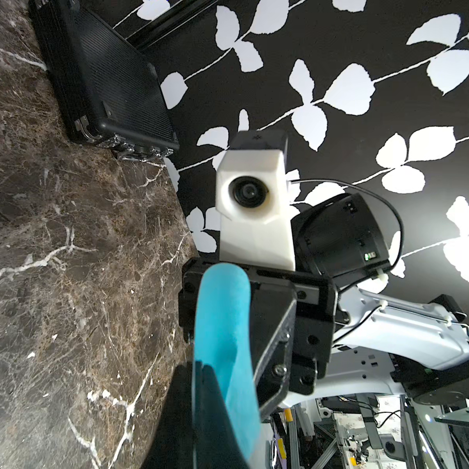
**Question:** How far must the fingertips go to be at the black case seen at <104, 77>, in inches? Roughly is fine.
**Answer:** Roughly 17 inches.

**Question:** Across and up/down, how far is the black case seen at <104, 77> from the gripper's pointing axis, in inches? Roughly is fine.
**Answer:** Left by 6 inches; up by 4 inches.

